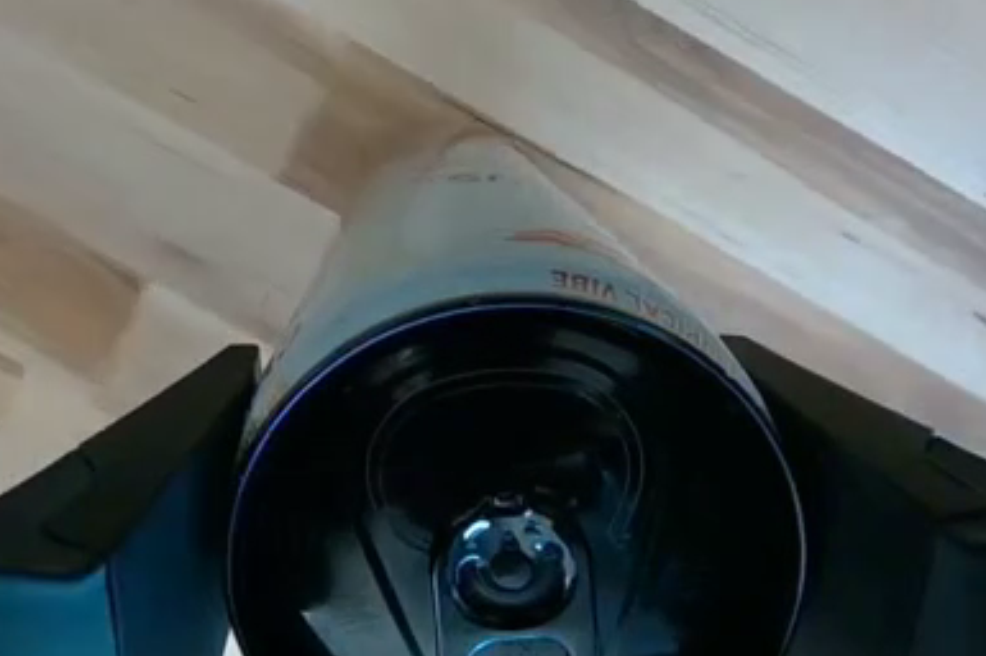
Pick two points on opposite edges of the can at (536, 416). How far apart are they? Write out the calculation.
Real span ≈ 4.9 cm
Edges: (249, 416), (769, 416)
Span in the image = 769 - 249 = 520 px
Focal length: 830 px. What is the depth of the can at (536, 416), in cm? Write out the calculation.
Depth = focal length × real span / span in the image = 830 × 4.9 / 520 = 7.8 cm
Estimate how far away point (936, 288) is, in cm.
22.3
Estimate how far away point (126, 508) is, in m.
0.067
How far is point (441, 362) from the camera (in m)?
0.078
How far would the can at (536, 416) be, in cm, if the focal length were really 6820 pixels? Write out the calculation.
Depth = focal length × real span / span in the image = 6820 × 4.9 / 520 = 64.3 cm
